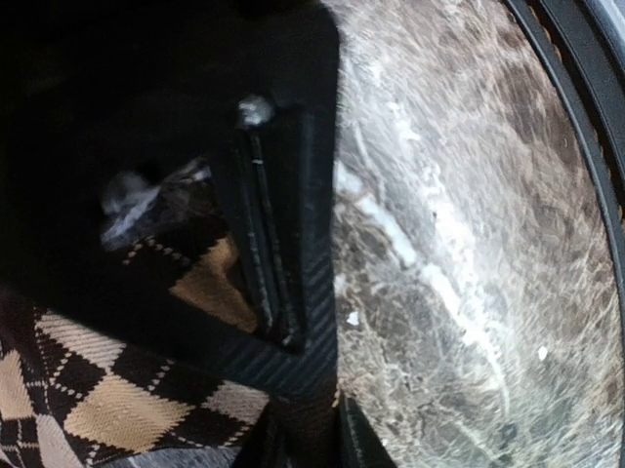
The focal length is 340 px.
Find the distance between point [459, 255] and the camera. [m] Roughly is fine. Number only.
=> 0.09
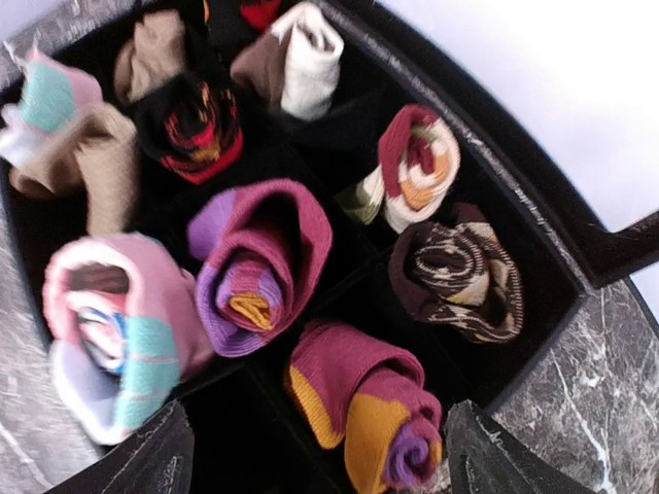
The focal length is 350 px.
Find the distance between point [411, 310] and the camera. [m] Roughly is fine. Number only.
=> 0.15
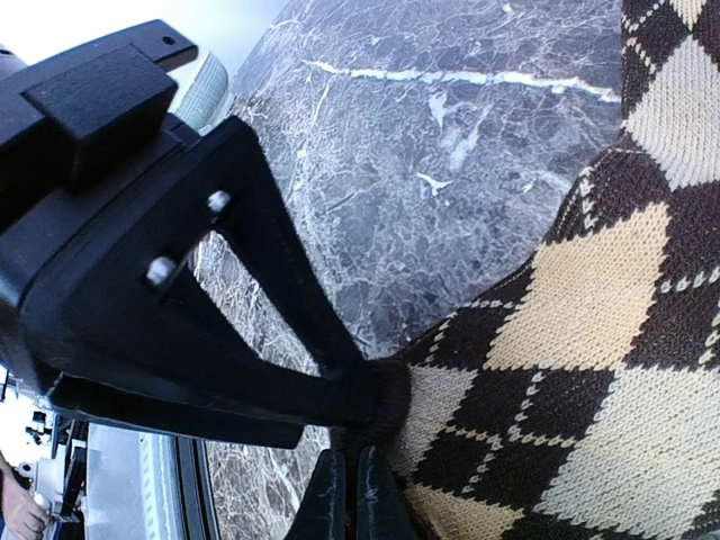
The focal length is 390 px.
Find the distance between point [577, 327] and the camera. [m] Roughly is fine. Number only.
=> 0.07
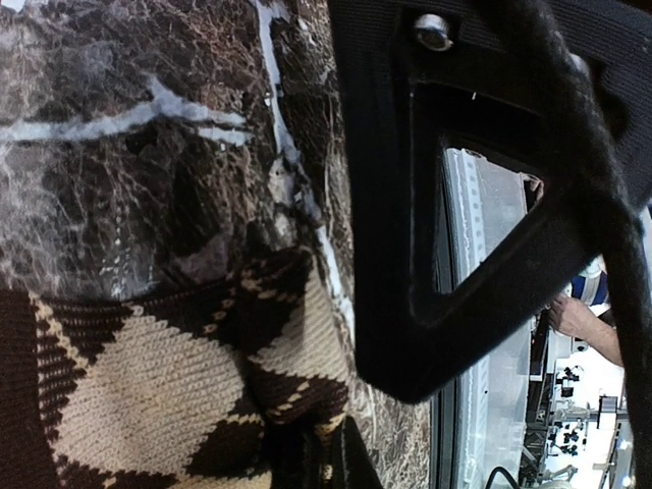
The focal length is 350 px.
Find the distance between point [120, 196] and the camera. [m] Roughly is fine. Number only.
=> 0.06
